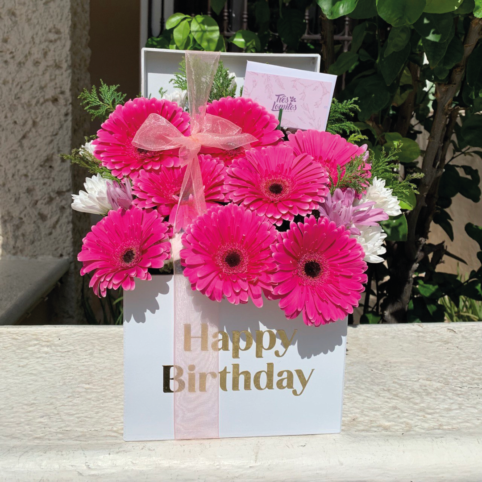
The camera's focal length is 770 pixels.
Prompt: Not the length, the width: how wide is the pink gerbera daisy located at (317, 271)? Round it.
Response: 10 centimeters.

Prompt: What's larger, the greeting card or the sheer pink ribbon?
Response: The sheer pink ribbon.

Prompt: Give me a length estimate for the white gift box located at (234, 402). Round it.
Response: 21 centimeters.

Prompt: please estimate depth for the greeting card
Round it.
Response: 82 centimeters.

